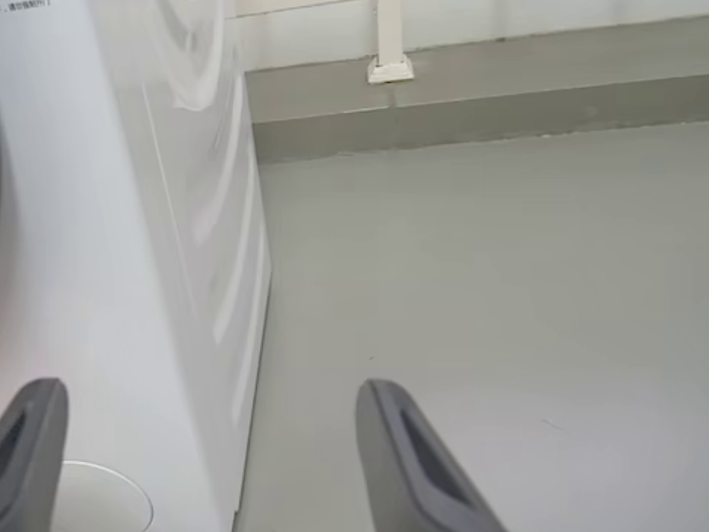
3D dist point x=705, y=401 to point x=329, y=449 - 0.34 metres
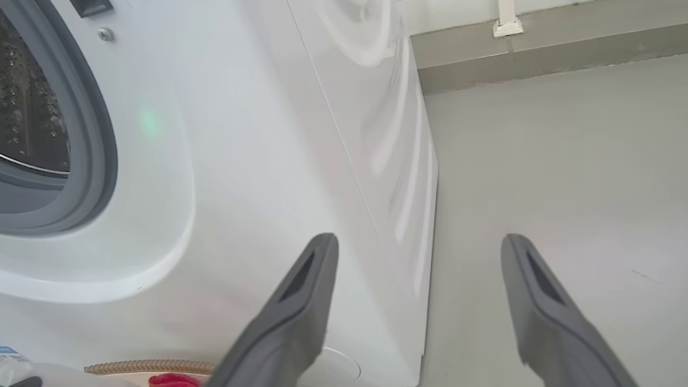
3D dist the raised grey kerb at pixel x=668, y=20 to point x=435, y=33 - 0.56 metres
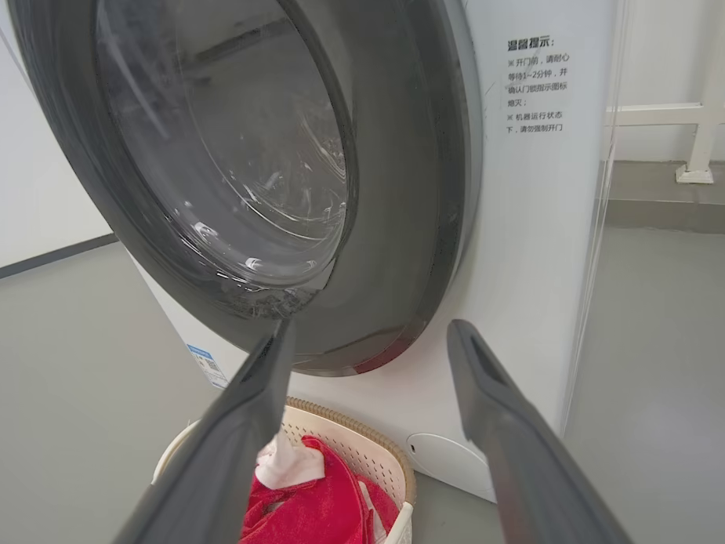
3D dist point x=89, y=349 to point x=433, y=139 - 1.11 metres
